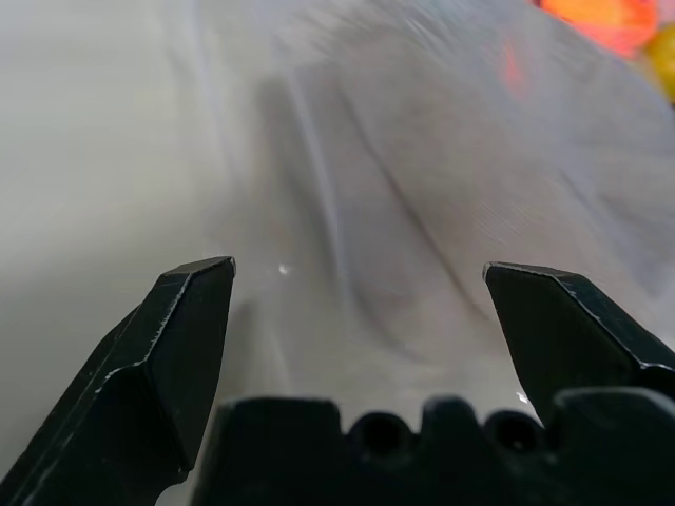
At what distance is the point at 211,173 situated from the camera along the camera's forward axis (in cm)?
14.2

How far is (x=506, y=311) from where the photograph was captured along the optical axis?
9.4 cm

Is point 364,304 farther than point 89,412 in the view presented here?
Yes

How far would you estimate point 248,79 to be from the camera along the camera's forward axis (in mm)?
165

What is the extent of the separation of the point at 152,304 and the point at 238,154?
93 millimetres

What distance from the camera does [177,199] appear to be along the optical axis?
13.2 cm

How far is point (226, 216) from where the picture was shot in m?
0.136

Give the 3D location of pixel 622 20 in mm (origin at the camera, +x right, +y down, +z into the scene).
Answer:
(217, -173, 310)

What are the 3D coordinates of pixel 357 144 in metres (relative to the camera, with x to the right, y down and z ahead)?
(0.009, -0.041, 0.161)

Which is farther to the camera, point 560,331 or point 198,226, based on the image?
point 198,226

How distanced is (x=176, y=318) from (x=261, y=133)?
106 millimetres

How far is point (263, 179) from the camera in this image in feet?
0.485

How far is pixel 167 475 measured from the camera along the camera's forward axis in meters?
0.065

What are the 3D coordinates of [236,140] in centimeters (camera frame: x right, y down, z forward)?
(-3.5, -4.0, 15.2)

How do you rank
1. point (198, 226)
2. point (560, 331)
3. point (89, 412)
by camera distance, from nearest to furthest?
point (89, 412)
point (560, 331)
point (198, 226)

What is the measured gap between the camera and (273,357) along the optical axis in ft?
0.388

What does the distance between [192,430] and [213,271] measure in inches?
1.20

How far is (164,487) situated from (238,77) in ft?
0.480

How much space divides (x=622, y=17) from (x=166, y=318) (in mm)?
390

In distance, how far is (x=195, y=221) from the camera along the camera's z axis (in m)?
0.131

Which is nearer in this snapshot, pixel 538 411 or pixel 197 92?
pixel 538 411

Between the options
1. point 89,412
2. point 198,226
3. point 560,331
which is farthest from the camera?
point 198,226

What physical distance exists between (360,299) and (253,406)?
8.6 centimetres
